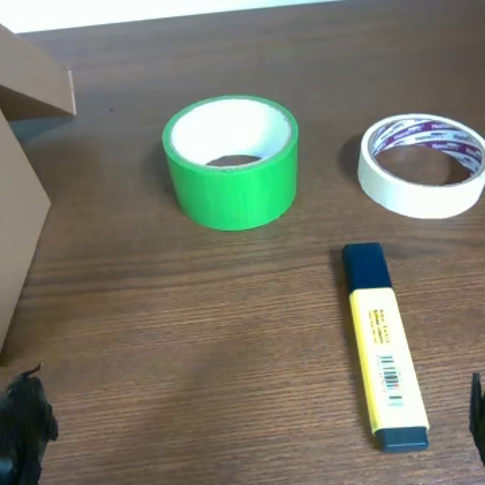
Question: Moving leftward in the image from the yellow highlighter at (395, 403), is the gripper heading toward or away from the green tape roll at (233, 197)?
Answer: Toward

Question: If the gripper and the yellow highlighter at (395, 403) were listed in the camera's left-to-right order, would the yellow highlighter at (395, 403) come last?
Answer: Yes

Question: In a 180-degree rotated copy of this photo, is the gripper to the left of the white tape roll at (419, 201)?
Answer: No

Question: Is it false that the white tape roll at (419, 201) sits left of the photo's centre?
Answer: Yes

